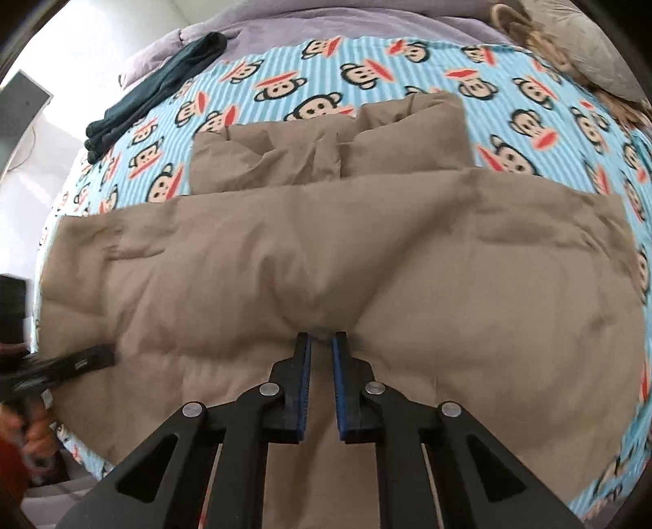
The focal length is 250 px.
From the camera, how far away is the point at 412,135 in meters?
0.154

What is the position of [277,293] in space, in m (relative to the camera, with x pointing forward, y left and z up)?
(0.123, 0.021, -0.008)

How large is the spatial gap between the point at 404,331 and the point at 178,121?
44.5cm

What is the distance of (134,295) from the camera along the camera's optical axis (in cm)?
14.4

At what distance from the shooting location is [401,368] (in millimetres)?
119

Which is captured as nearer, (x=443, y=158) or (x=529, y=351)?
(x=529, y=351)

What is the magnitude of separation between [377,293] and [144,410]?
175 millimetres

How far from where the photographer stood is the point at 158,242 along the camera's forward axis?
0.158 m

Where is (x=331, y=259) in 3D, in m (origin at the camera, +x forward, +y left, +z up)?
(0.121, -0.005, 0.008)

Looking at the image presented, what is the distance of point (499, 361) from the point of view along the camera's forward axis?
0.103 meters

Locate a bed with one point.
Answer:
(407, 24)

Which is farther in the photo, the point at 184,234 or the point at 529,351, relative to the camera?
the point at 184,234

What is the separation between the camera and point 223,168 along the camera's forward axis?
18.0cm

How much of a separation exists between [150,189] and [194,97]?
0.673 ft

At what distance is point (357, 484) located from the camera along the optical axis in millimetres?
90

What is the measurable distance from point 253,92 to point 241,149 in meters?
0.190

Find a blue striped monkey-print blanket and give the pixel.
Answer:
[407, 65]

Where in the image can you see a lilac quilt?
(326, 29)

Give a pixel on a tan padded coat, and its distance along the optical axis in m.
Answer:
[326,252], 0.122 m

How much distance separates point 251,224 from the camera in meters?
0.134
